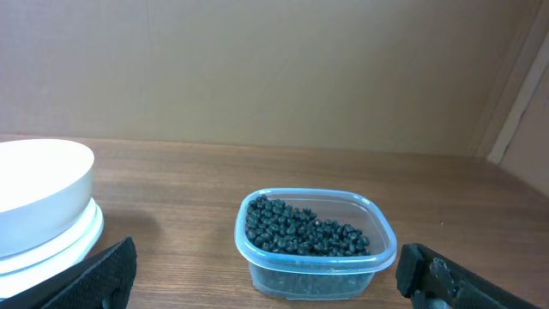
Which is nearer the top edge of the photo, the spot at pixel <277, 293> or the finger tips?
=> The finger tips.
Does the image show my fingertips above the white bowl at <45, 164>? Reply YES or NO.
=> NO.
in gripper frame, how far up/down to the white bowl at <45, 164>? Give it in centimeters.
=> Down 8.9 cm.
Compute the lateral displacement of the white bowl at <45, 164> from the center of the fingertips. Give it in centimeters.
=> Left 29.6 cm.
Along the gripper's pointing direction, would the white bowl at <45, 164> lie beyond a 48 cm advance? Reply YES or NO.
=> NO.
